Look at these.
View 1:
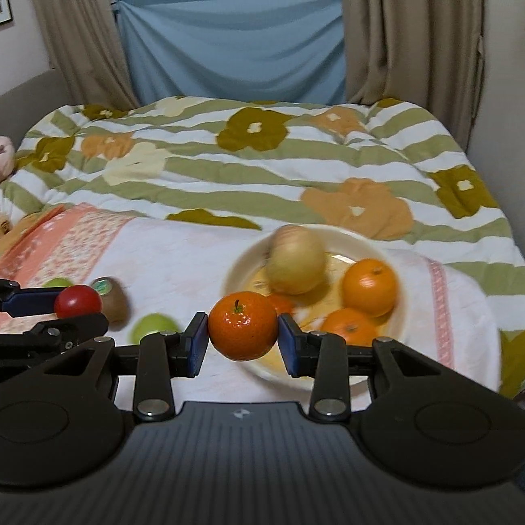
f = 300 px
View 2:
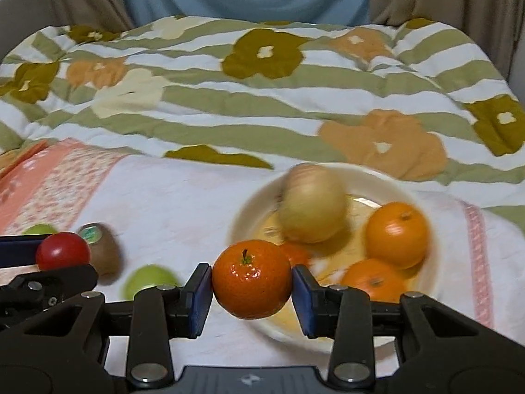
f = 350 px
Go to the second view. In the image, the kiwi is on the left.
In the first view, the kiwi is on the left.
